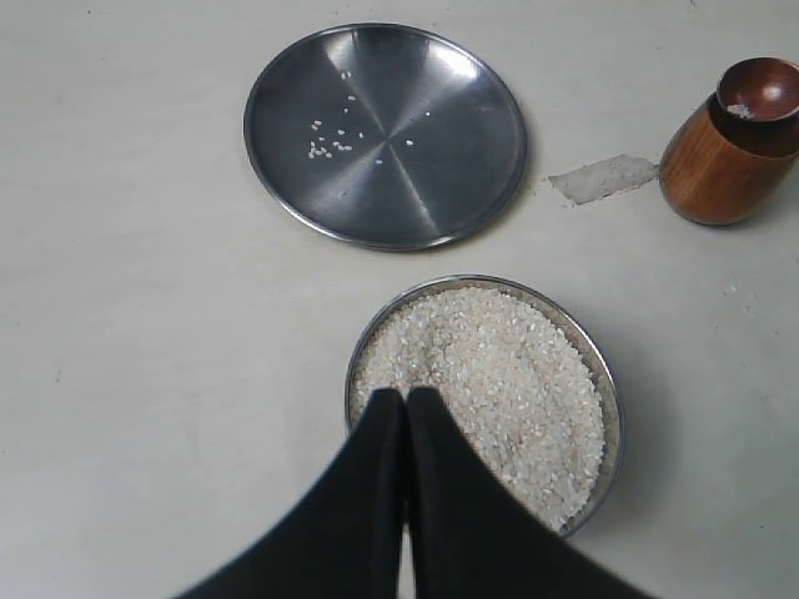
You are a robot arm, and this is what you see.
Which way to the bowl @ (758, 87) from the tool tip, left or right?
Right, judging by the image.

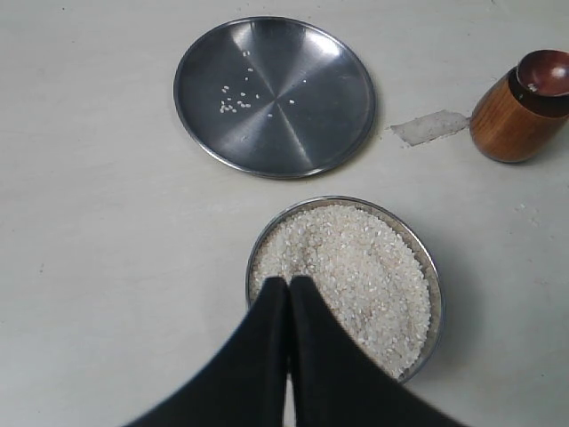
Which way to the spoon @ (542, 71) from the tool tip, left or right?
Right, judging by the image.

